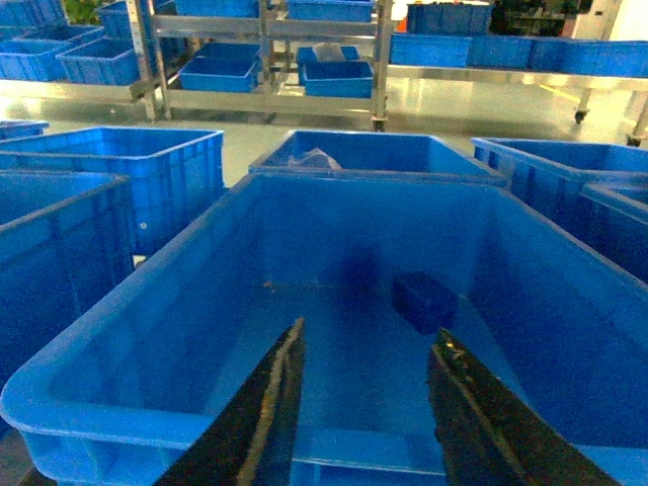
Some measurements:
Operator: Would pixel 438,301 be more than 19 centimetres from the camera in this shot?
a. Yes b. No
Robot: a
